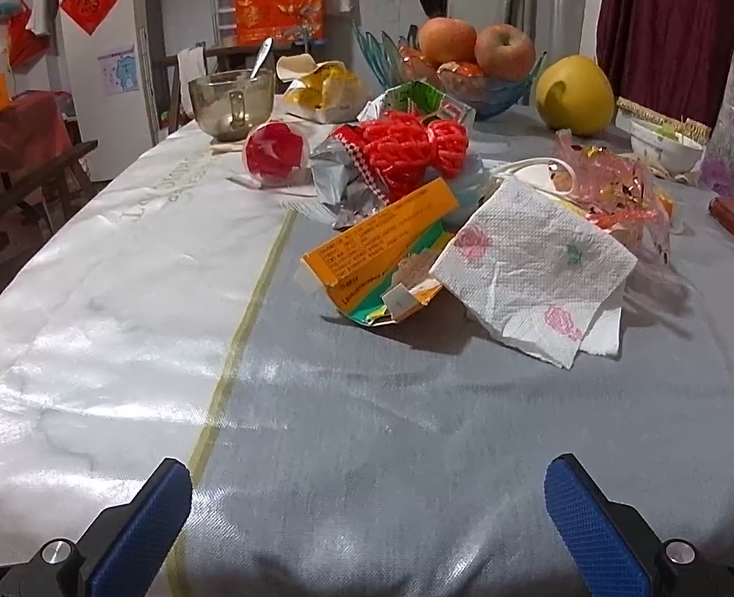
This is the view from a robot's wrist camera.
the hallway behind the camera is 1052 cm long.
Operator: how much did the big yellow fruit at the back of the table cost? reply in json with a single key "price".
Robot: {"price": "can't tell from the photo"}
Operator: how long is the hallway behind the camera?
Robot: it's 1052 cm long
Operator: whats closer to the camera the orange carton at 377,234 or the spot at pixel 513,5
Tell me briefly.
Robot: That would be the orange carton at 377,234.
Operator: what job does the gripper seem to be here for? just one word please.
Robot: tidying
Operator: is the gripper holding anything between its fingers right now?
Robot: no, there's nothing between its fingers.
